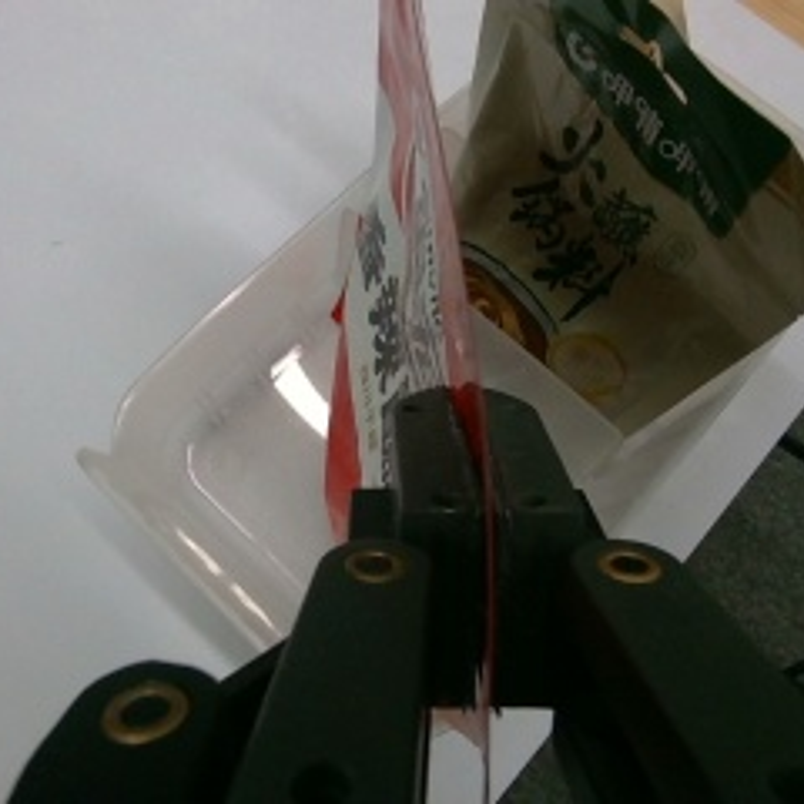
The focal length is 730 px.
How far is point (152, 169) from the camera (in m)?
0.327
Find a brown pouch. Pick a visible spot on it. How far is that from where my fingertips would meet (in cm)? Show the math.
Where the fingertips would meet: pixel (451, 443), depth ~ 11.2 cm
Brown pouch: pixel (624, 216), depth ~ 20.9 cm
Ahead = object depth - fingertip depth = 20.9 - 11.2 = 9.7 cm
Right of the fingertips ~ 5.8 cm
Down from the fingertips ~ -6.0 cm
Distance = sqrt(ahead**2 + right**2 + down**2) = sqrt(9.7**2 + 5.8**2 + (-6.0)**2) = 12.8 cm
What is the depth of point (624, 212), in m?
0.208
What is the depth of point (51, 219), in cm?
31.7
